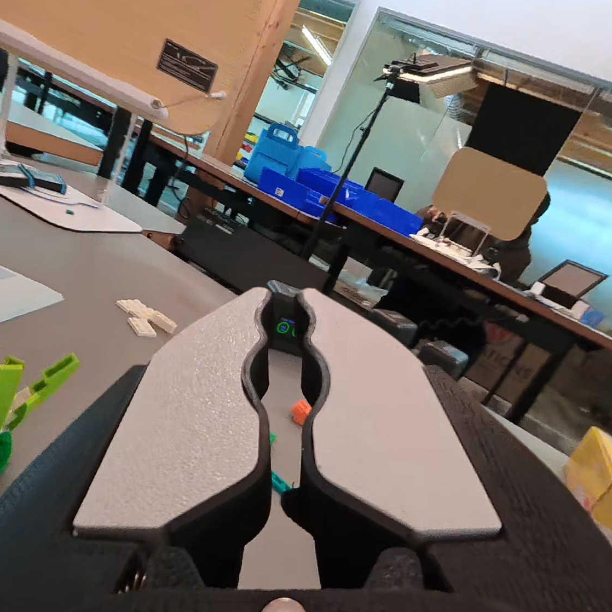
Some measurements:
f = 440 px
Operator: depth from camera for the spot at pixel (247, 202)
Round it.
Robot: 207 centimetres
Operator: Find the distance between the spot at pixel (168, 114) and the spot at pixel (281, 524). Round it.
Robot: 52 centimetres
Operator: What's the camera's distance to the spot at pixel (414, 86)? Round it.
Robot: 165 centimetres
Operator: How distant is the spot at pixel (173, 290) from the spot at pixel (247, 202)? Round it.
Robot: 167 centimetres
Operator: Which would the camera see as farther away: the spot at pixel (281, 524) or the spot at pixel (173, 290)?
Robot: the spot at pixel (173, 290)
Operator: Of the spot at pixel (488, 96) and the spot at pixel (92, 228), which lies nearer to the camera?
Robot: the spot at pixel (92, 228)
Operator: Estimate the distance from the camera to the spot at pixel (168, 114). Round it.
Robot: 56 centimetres
